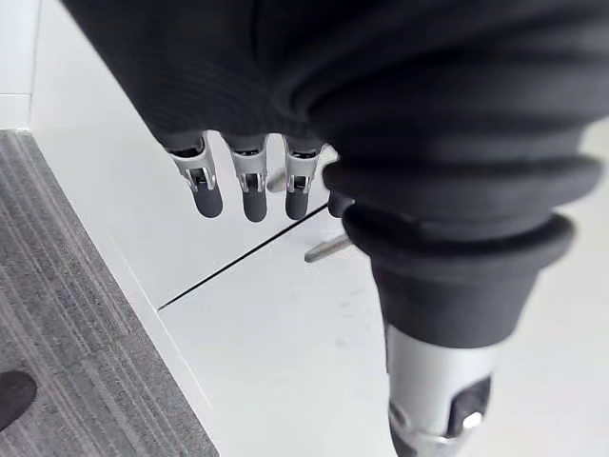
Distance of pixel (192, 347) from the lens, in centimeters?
approx. 46.3 centimeters

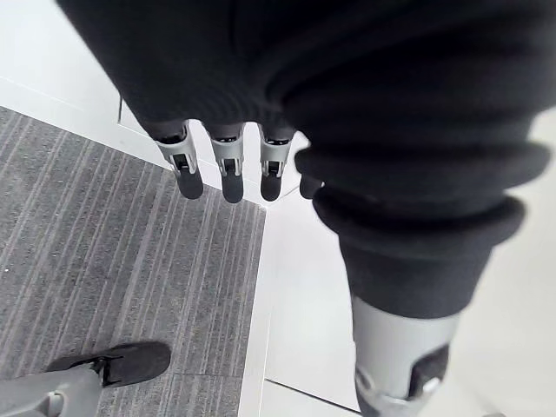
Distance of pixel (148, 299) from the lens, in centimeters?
approx. 52.5 centimeters

